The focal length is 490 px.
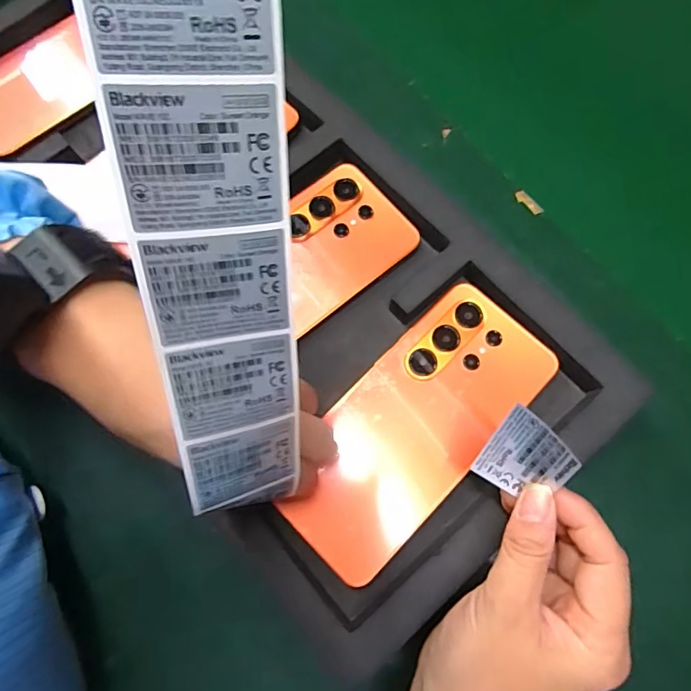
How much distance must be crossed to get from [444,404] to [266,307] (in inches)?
6.10

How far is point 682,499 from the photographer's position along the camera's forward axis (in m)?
0.280

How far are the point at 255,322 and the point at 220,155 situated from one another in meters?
0.052

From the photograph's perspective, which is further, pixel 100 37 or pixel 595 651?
pixel 595 651

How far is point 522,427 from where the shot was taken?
0.694ft

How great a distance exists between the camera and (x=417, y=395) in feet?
0.909

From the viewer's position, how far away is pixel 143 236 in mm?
130

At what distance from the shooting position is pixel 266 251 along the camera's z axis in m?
0.142

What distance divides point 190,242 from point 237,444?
7.7cm

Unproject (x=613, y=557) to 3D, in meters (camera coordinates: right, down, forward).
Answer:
(0.109, 0.086, 0.198)

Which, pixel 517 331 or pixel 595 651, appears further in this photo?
pixel 517 331

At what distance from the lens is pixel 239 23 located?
0.106m

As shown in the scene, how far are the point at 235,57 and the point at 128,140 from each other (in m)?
0.032

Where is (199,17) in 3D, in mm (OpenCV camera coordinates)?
(-31, -71, 105)

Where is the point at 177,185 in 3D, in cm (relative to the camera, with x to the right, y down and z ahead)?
(-4.3, -4.1, 12.4)

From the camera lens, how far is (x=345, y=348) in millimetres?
299

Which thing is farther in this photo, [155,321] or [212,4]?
[155,321]

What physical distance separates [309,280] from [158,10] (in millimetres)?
206

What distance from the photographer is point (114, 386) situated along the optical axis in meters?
0.193

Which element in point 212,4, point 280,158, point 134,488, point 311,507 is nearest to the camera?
point 212,4

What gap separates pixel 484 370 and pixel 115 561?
23.9 cm

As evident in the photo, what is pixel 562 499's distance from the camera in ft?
0.682

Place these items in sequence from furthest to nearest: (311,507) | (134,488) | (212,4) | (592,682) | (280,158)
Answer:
(134,488)
(311,507)
(592,682)
(280,158)
(212,4)
